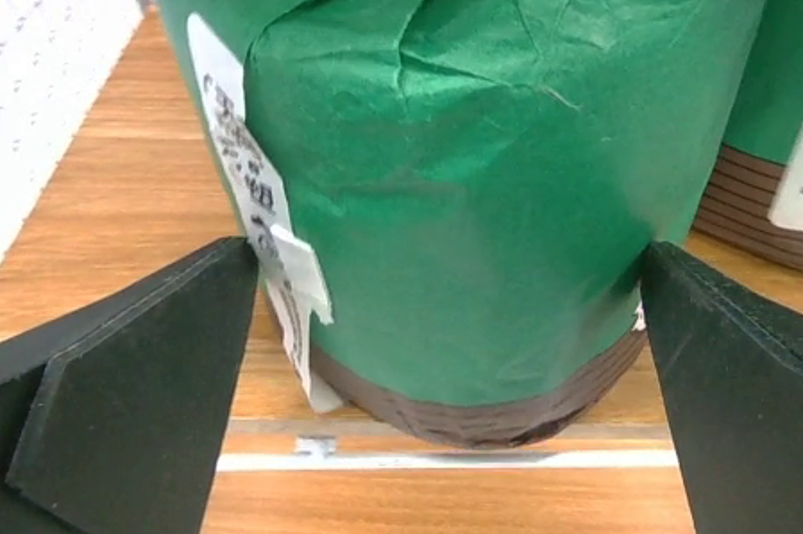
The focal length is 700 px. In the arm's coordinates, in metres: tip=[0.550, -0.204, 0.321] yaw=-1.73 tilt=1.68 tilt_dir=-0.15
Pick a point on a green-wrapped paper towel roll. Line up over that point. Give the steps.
Green-wrapped paper towel roll: pixel (478, 102)
Spot straight below the gripper: (439, 260)
Error right in the image ≈ 0.004 m
Error up in the image ≈ -0.025 m (as if seen from straight overhead; perspective puts the point's pixel above the landing spot)
Image right, in the arm's axes = (cos(yaw), sin(yaw)) = (cos(-1.73), sin(-1.73)) = (-0.159, -0.987)
Image up, in the arm's axes = (-sin(yaw), cos(yaw)) = (0.987, -0.159)
Move = error right × image right + error up × image up = 0.004 × (-0.159, -0.987) + (-0.025) × (0.987, -0.159) = (-0.025, 0.000) m
New position = tip + move = (0.550, -0.204) + (-0.025, 0.000) = (0.525, -0.204) m
Distance to move = √((-0.025)² + 0.000²) = 0.025 m
Lined up before moving (within 0.02 m)? 0.025 ≥ 0.02, so no
